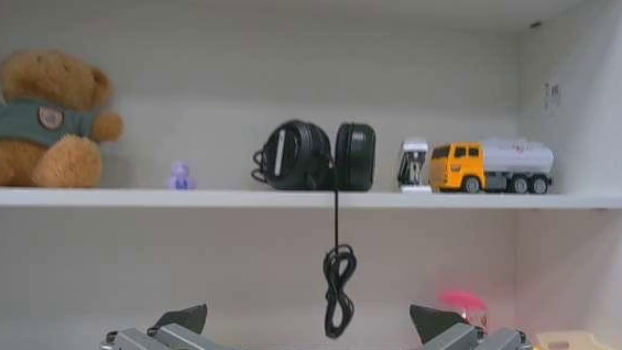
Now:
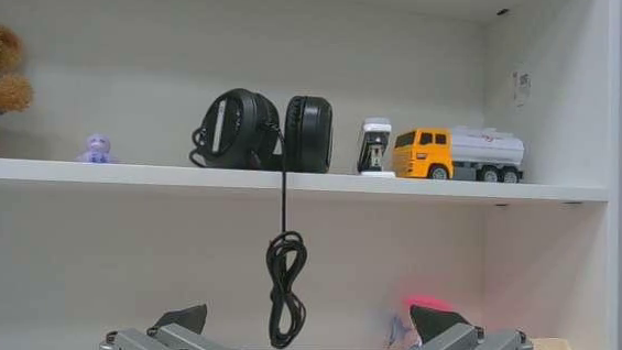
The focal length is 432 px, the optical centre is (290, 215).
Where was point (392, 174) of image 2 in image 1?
[429, 189]
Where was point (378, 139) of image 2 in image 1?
[416, 156]
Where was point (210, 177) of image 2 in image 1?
[274, 199]
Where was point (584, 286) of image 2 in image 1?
[608, 285]
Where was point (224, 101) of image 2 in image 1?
[283, 131]
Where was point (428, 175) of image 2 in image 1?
[462, 185]
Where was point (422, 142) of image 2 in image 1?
[456, 155]
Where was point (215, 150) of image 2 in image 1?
[277, 173]
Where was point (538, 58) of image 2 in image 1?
[569, 72]
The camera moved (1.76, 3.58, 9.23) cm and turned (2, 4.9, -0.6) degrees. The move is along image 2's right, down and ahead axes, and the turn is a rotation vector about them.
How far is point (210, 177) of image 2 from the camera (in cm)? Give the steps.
Match in image 1: (274, 199)
Lens distortion: small
With the camera's turn undone = (274, 199) rotated by (-2, -4.9, 0.6) degrees = (237, 214)
Disparity in y = 214 − 177 = 37 px
Pixels from centre = 214 − 215 = -1 px
Depth = (focal length × move down − pixels from centre × move ahead) / disparity = (432 × 3.58 − (-1) × 9.23) / 37 = (1546.56 − (-9.23)) / 37 = 1555.79 / 37 = 42.0 cm
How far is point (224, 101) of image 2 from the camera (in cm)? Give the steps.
Match in image 1: (283, 131)
Lens distortion: small
With the camera's turn undone = (283, 131) rotated by (-2, -4.9, 0.6) degrees = (247, 146)
Disparity in y = 146 − 101 = 45 px
Pixels from centre = 146 − 215 = -69 px
Depth = (focal length × move down − pixels from centre × move ahead) / disparity = (432 × 3.58 − (-69) × 9.23) / 45 = (1546.56 − (-636.87)) / 45 = 2183.43 / 45 = 48.5 cm
